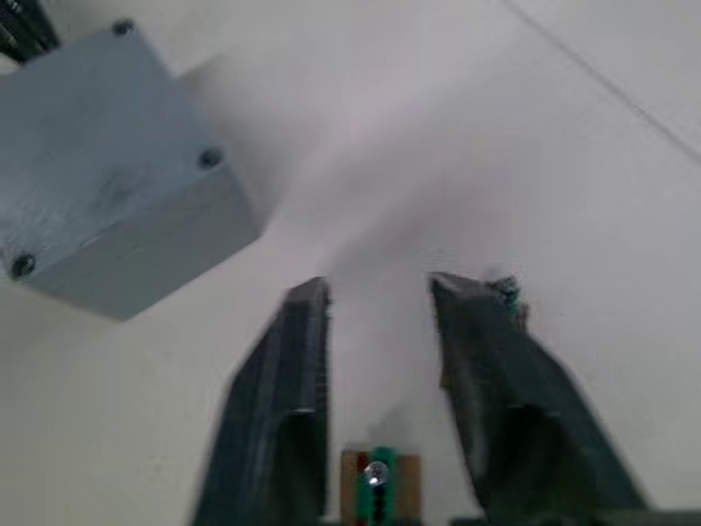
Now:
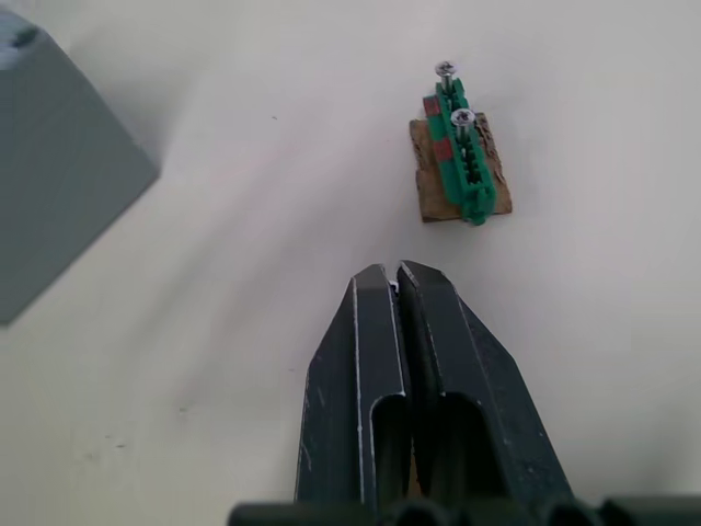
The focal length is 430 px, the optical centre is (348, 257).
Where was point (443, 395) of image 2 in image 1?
on the gripper
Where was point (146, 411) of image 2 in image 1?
[174, 445]
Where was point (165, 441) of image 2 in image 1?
[181, 474]
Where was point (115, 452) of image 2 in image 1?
[145, 466]
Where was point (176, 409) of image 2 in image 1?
[195, 454]
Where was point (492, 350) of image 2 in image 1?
on the gripper
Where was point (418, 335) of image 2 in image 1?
on the gripper
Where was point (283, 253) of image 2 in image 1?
hidden
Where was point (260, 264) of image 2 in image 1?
hidden
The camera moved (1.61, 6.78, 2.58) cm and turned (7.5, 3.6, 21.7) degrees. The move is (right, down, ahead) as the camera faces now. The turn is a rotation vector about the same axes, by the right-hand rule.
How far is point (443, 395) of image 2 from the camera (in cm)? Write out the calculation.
Match in image 1: it moves with the camera, so can't triangulate
Estimated depth ≈ 6.0 cm
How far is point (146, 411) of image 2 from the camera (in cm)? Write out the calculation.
Match in image 1: (174, 445)
Lens distortion: small
With the camera's turn undone = (174, 445) rotated by (-7.5, -3.6, -21.7) degrees = (230, 585)
Parallax in y = 585 - 411 = 174 px
Pixels from centre = 585 - 257 = 328 px
Depth = (focal length * move down - pixels from centre * move ahead) / parallax = (430 * 6.78 - 328 * 2.58) / 174 = (2915.4 - 846.24) / 174 = 2069.16 / 174 = 11.9 cm
